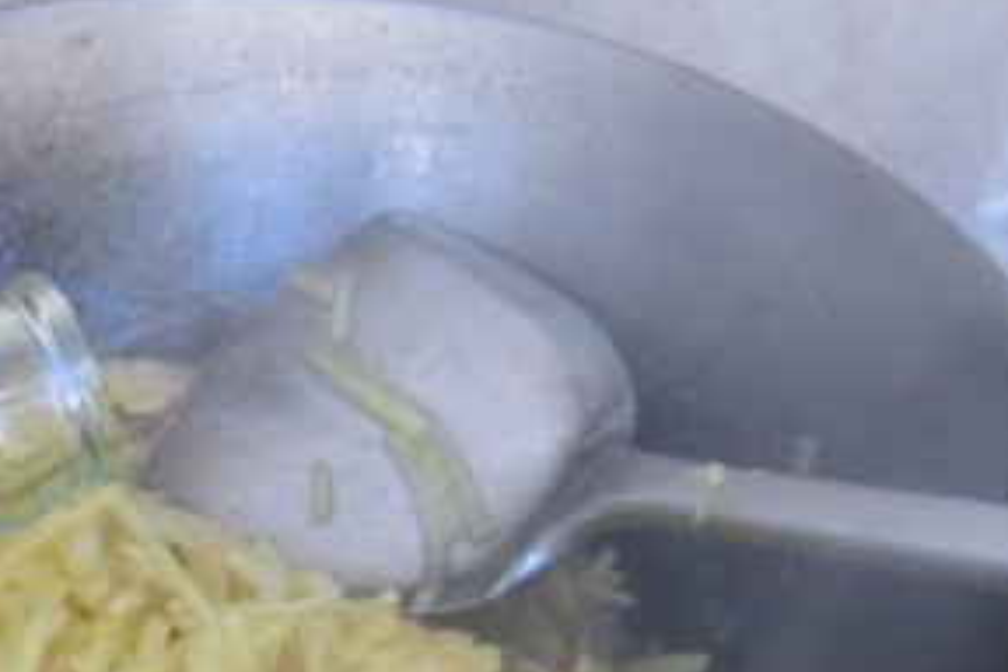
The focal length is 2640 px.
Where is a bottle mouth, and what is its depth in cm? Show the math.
Pixel: (71, 372)
Endpoints: (26, 274), (117, 477)
Size in the image = √((117 - 26)² + (477 - 274)²) = 222 px
Physical size ≈ 2.8 cm
Depth = focal length · physical size / size in the image = 2640 · 2.8 / 222 = 33.3 cm
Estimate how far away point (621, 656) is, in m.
0.429
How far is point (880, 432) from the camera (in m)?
0.401
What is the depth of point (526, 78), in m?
0.431
